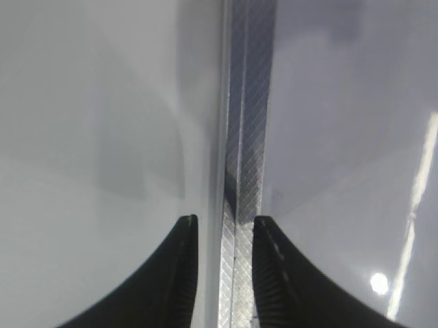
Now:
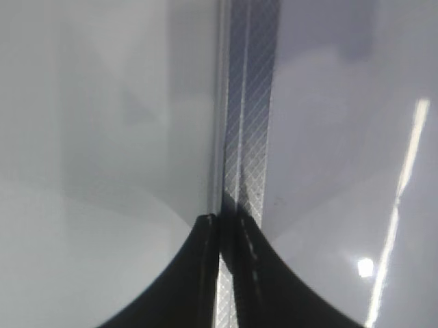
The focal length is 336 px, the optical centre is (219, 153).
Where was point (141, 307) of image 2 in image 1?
on the gripper
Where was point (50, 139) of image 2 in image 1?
[78, 141]
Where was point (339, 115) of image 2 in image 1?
[332, 120]
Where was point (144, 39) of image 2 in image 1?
[159, 55]
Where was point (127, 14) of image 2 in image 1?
[145, 34]
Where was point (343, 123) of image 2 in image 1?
[336, 127]
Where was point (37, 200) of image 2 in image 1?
[65, 195]
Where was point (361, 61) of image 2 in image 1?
[350, 72]
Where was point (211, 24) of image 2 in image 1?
[216, 41]
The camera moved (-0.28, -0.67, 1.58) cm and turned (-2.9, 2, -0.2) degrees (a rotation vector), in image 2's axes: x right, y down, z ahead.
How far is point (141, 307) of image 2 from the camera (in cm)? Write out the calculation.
In image 1: it moves with the camera, so can't triangulate
Depth by eye ≈ 6.6 cm
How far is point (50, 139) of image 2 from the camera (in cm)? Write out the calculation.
In image 1: (78, 141)
Lens distortion: small
Without the rotation = (78, 141) rotated by (2.9, -2, 0.2) degrees = (64, 123)
Shift in y = 123 - 139 = -16 px
Pixels from centre = 123 - 153 = -30 px
Depth = (focal length · move down - pixels from centre · move ahead) / shift = (336 · (-0.67) - (-30) · 1.58) / (-16) = (-225.12 - (-47.4)) / (-16) = -177.72 / (-16) = 11.1 cm
